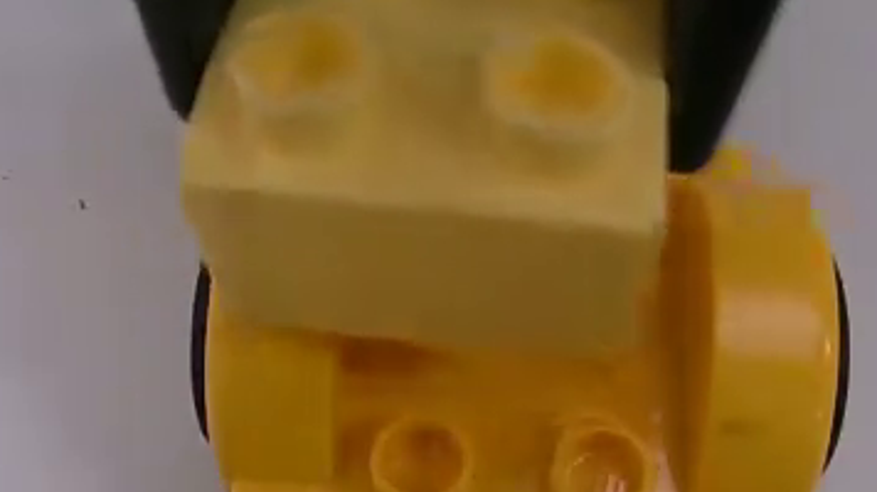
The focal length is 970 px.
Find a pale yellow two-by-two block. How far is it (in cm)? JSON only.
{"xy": [434, 111], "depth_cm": 6.7}
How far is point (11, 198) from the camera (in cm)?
12.0
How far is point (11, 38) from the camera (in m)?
0.13
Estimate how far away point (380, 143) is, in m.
0.07
